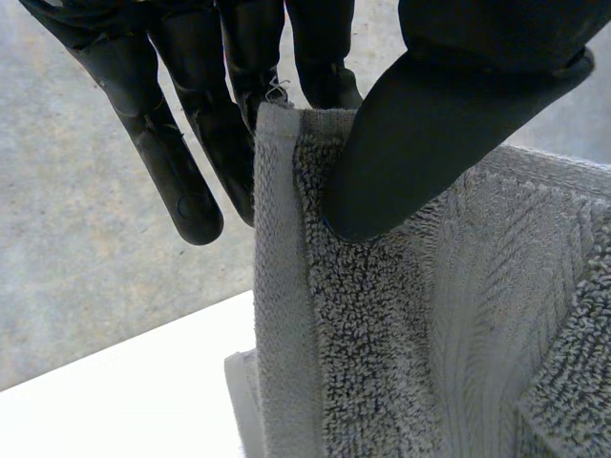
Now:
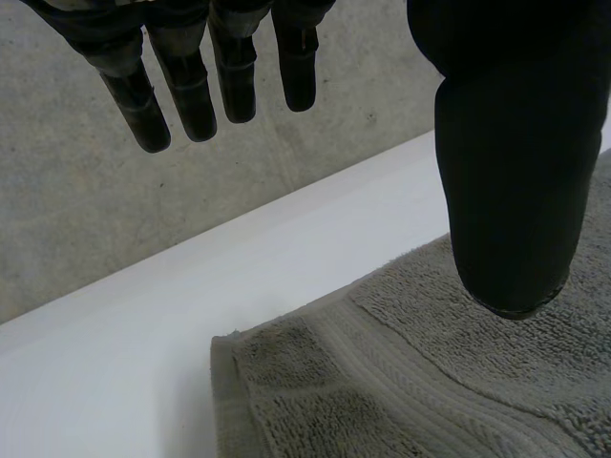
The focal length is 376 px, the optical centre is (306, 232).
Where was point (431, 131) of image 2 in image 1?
hidden
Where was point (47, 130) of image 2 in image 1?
[77, 195]
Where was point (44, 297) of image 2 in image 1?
[48, 364]
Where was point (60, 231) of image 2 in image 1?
[75, 295]
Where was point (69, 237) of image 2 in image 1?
[83, 301]
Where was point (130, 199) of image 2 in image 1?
[149, 266]
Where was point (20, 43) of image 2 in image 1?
[66, 116]
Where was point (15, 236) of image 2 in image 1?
[30, 298]
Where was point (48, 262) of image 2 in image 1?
[58, 327]
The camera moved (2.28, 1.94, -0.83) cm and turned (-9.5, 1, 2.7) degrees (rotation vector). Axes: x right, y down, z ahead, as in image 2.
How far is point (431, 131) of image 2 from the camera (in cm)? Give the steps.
Match in image 1: hidden, so can't triangulate
Depth by eye ≈ 81.7 cm
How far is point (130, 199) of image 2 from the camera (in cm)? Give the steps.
Match in image 1: (149, 266)
Lens distortion: small
Corrected for the turn = (149, 266) rotated by (9.5, -1, -2.7) degrees = (142, 211)
Shift in x = 142 − 130 = 12 px
Pixels from centre = 142 − 306 = -164 px
Depth = (focal length × move right − pixels from centre × move ahead) / shift = (376 × 2.28 − (-164) × (-0.83)) / 12 = (857.28 − 136.12) / 12 = 721.16 / 12 = 60.1 cm
